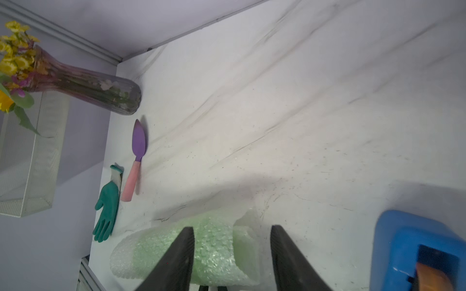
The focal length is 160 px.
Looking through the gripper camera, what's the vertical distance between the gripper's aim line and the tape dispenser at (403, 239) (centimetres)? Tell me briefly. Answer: Offset is 5.1 cm down.
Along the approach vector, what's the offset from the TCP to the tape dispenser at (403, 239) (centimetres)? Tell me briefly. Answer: Close to 3.4 cm.
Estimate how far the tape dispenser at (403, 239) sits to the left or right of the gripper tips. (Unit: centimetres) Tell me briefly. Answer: 15.5 cm to the right, approximately.
